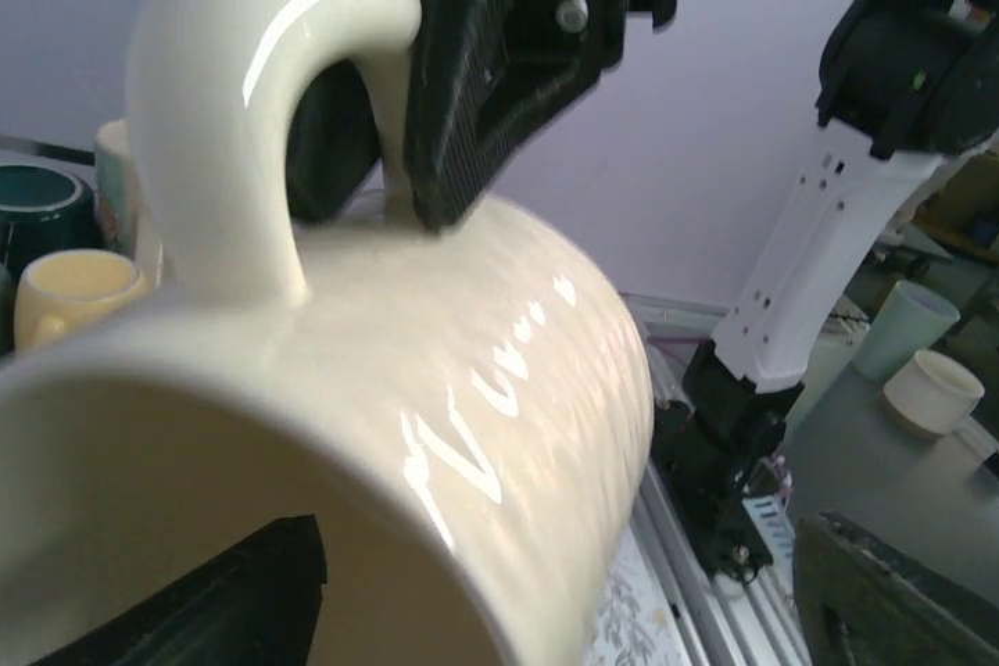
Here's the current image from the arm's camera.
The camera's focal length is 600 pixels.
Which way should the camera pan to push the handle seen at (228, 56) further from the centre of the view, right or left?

Right.

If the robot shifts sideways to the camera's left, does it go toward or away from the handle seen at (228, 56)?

Toward.

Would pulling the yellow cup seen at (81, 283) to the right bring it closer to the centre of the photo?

Yes.

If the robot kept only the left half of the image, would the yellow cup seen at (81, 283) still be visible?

Yes.

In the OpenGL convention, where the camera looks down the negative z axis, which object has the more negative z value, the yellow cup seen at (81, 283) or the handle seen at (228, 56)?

The yellow cup.

